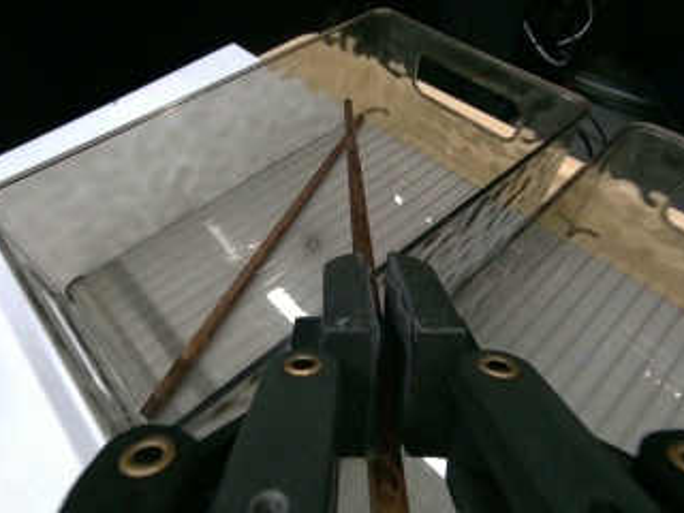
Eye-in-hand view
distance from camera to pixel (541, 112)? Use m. 0.260 meters
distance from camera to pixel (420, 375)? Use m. 0.073 meters
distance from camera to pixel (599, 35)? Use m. 1.376 meters
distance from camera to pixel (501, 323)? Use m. 0.245 meters
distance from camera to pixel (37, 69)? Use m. 0.467 meters
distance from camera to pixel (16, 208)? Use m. 0.216 meters
